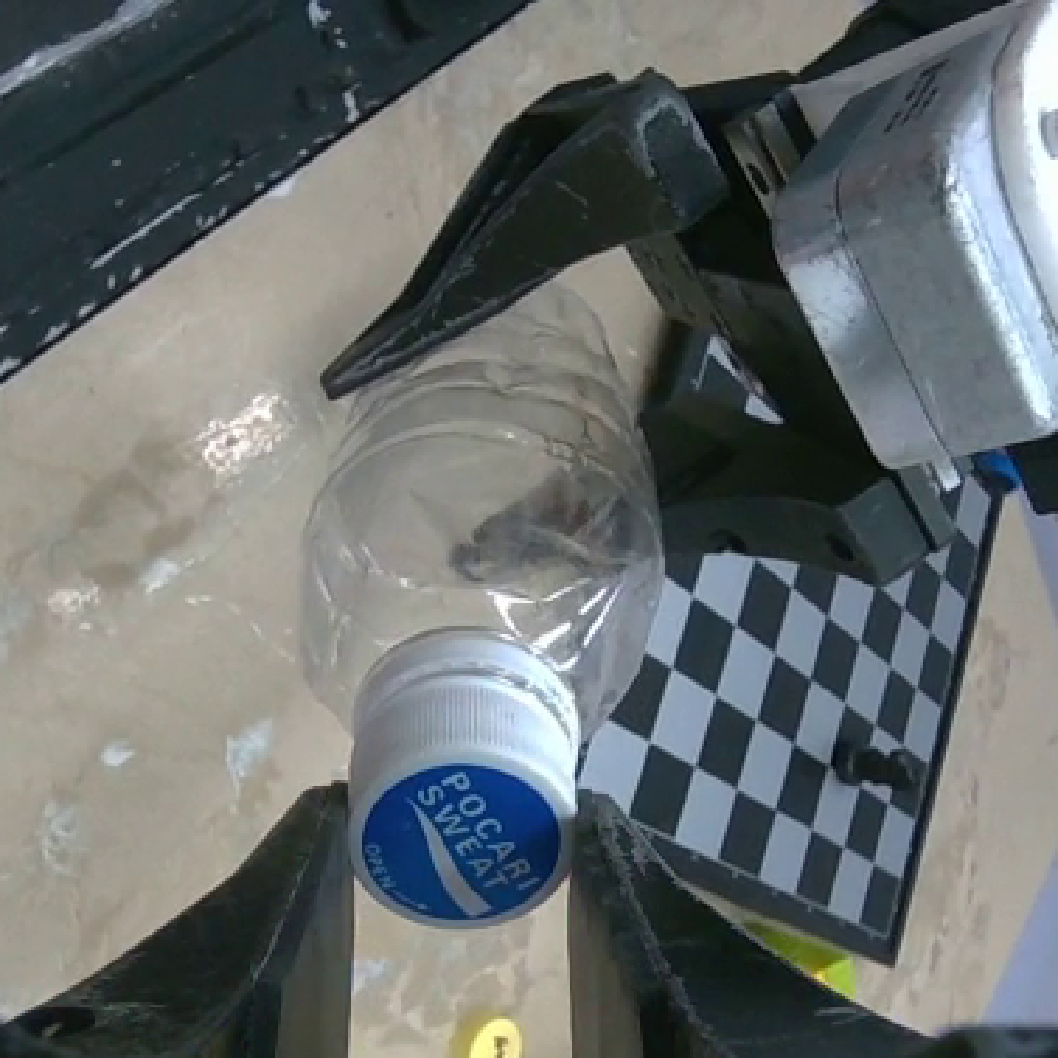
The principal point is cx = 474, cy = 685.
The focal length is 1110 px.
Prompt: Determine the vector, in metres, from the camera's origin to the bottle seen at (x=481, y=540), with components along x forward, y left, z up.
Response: (0.171, -0.001, 0.022)

